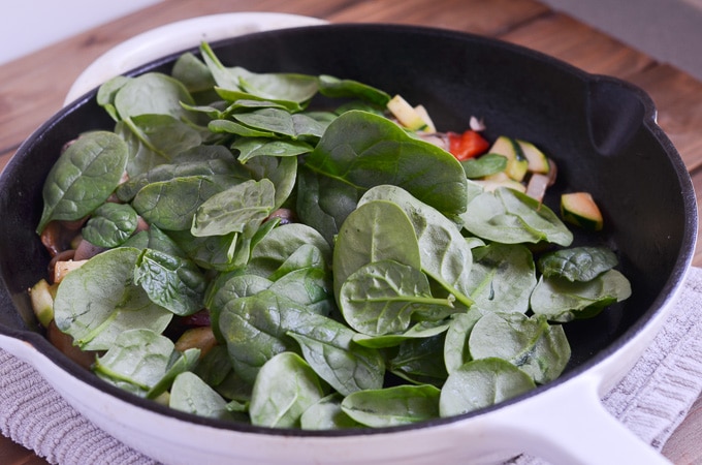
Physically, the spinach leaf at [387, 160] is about six centimetres in length.
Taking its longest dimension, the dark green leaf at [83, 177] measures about five centimetres.
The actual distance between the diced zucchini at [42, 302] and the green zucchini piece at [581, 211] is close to twenty-three centimetres.
